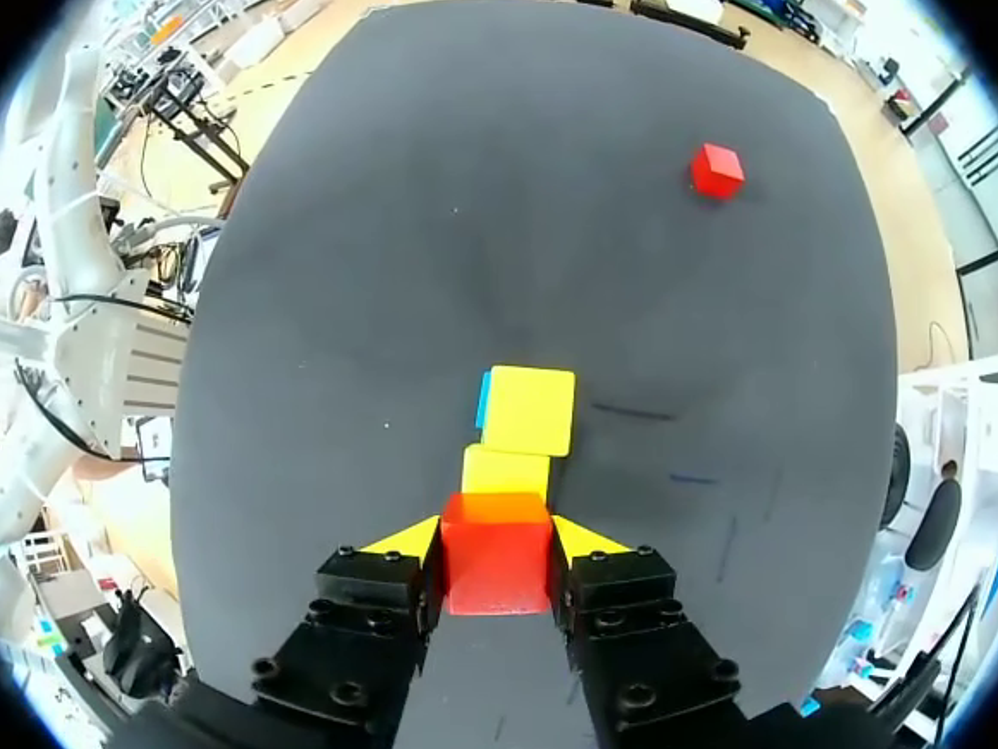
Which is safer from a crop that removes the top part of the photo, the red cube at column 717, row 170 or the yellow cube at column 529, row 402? the yellow cube
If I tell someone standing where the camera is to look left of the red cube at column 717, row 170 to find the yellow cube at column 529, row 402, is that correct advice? yes
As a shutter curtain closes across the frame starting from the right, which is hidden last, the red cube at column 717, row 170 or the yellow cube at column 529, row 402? the yellow cube
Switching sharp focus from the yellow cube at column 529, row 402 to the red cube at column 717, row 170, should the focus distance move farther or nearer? farther
